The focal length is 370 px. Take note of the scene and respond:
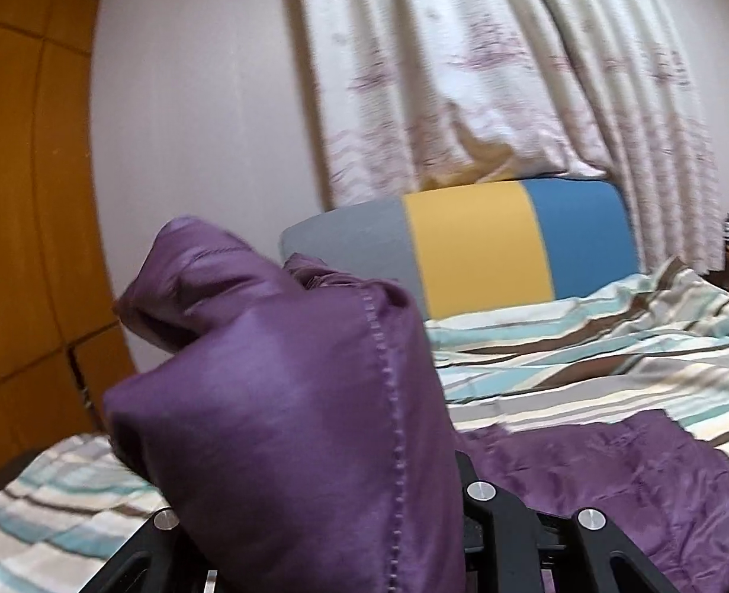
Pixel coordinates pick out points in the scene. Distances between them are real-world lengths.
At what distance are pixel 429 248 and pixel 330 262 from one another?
0.285 m

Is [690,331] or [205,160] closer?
[690,331]

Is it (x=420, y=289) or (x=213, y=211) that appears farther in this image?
(x=213, y=211)

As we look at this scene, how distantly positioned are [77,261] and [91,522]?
4.370 ft

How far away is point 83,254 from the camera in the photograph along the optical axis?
1254 mm

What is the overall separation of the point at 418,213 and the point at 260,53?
0.960 meters

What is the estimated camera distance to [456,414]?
1.530 ft

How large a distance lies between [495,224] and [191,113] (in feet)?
4.142

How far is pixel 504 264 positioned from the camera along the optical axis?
3.280 ft

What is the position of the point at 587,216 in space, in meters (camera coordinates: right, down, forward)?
(0.715, -0.276, 1.007)

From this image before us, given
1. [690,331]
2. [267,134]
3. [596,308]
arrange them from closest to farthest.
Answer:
1. [690,331]
2. [596,308]
3. [267,134]

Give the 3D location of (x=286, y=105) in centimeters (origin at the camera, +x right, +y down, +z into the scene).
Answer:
(-29.8, -73.4, 124.2)

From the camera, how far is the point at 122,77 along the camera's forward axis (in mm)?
1233

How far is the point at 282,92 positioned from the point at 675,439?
149.5 centimetres

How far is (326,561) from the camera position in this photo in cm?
4.2

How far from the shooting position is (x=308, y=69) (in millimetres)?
1208

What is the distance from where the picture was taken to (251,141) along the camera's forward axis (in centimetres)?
127.9

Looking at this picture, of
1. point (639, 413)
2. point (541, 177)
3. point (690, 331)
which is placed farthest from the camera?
point (541, 177)

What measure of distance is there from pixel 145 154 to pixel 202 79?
1.309ft

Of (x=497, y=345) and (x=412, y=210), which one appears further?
(x=412, y=210)

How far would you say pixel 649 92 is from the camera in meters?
0.931

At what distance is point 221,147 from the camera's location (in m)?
1.291

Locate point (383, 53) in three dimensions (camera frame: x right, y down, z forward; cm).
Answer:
(5.6, -85.6, 107.8)
